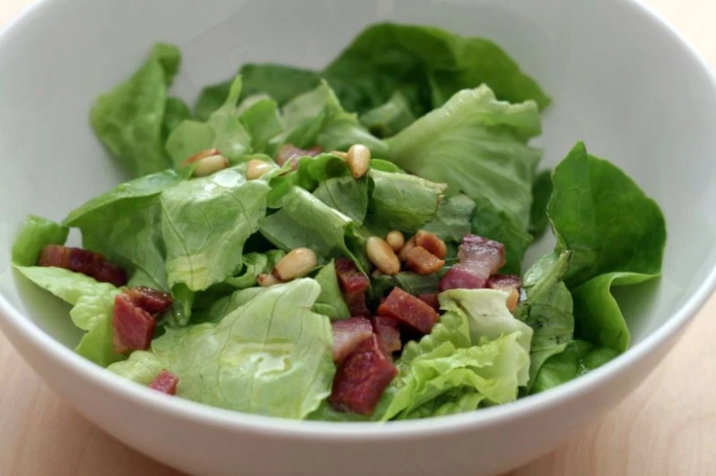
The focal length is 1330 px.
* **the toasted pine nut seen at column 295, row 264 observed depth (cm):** 34.3
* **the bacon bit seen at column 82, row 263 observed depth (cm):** 36.4
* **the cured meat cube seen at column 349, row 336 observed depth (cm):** 32.8
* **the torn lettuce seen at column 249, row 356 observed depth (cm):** 32.3
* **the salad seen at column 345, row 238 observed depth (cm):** 35.4
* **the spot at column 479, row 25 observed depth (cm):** 43.1
